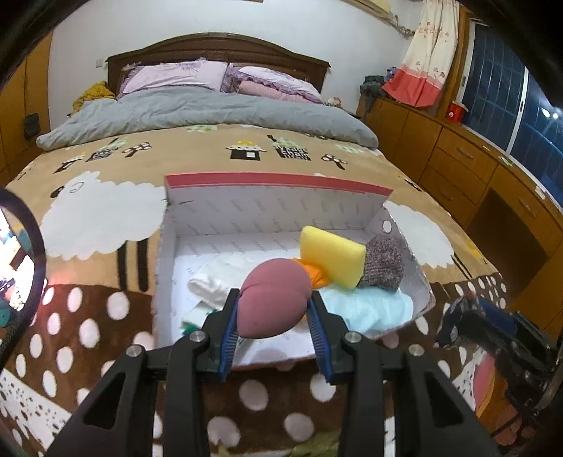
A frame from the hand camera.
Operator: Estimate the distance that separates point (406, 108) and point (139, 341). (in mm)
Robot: 2061 mm
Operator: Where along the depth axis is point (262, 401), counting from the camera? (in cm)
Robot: 15.2 cm
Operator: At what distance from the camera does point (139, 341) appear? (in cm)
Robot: 15.9 cm
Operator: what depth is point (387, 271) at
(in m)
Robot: 0.225 m
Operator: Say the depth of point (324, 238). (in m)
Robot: 0.207 m
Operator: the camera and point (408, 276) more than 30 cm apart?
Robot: no
